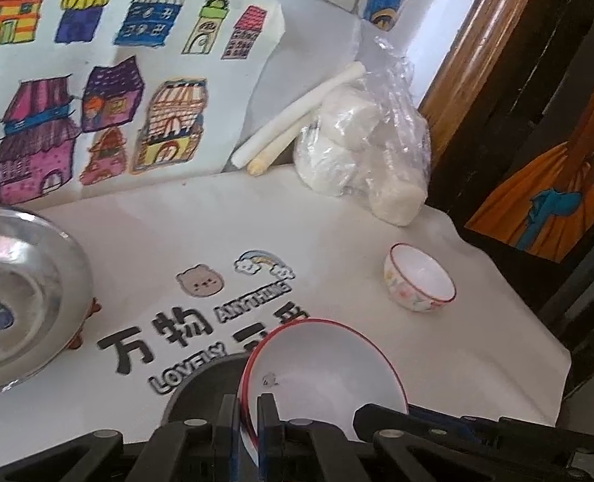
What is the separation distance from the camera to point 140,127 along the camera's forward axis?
362mm

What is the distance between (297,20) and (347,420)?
16.36 inches

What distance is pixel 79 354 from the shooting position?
23.1 cm

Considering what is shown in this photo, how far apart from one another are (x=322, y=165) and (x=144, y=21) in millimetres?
299

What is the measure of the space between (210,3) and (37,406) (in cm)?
34.6

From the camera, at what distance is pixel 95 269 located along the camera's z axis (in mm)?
292

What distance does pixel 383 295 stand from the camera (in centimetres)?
43.6

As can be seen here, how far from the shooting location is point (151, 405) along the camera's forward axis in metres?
0.228

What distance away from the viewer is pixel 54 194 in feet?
1.066

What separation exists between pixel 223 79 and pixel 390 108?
207 millimetres

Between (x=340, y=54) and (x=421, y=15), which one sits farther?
(x=421, y=15)

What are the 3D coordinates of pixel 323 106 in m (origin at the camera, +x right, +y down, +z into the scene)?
(0.037, -0.175, 0.517)

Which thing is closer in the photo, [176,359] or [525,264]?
[176,359]

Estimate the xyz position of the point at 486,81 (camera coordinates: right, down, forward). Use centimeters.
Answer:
(32.2, -27.7, 61.3)

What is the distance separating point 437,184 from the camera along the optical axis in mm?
800

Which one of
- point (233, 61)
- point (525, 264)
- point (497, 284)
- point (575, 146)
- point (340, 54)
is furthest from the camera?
point (525, 264)

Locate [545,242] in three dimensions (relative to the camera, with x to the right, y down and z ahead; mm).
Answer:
(803, -25, 1168)

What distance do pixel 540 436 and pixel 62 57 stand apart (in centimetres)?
38.6

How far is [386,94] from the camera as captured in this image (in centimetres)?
48.8

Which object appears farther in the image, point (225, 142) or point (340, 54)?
point (340, 54)

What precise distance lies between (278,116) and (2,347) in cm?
42.0

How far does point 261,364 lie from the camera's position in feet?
0.597

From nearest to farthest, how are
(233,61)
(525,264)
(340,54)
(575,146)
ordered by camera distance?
(233,61), (340,54), (575,146), (525,264)
